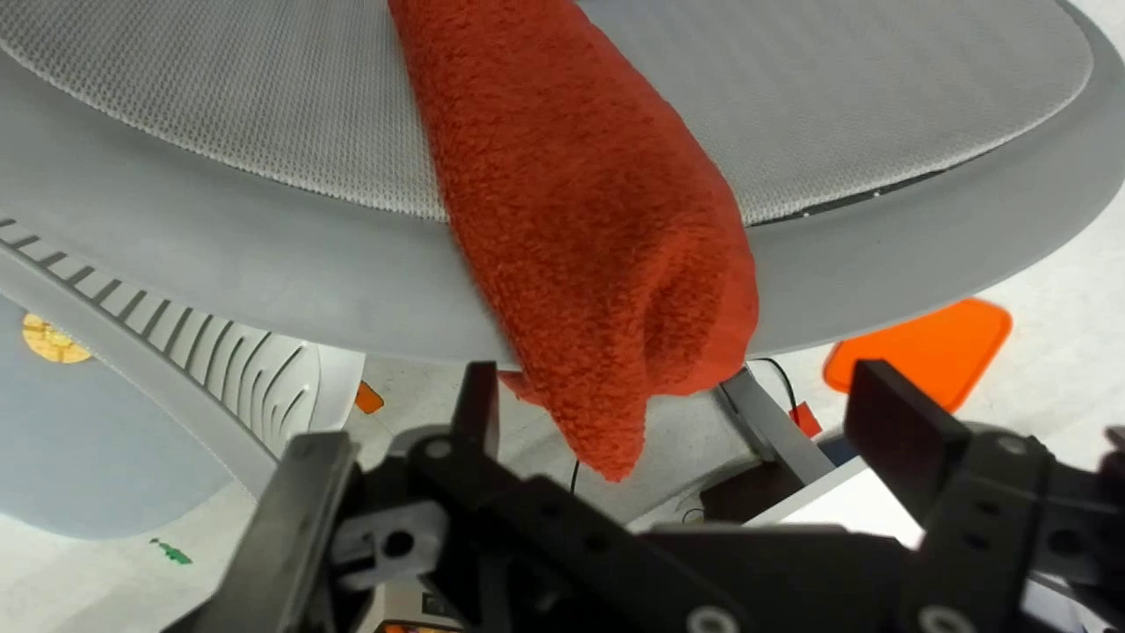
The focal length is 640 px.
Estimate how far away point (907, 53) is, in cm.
28.1
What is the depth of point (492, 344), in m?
0.205
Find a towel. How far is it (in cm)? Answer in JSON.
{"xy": [580, 193], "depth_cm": 21.0}
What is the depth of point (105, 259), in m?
0.185
